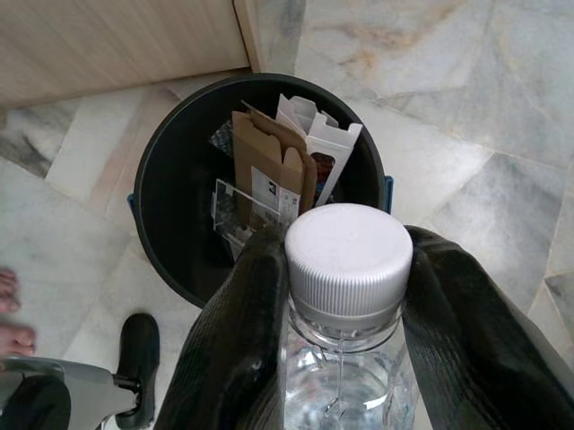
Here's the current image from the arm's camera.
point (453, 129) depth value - 70 centimeters
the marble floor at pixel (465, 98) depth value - 71 centimeters
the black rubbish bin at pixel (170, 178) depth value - 48 centimeters
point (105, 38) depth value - 53 centimeters
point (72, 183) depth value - 73 centimeters
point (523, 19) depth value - 74 centimeters
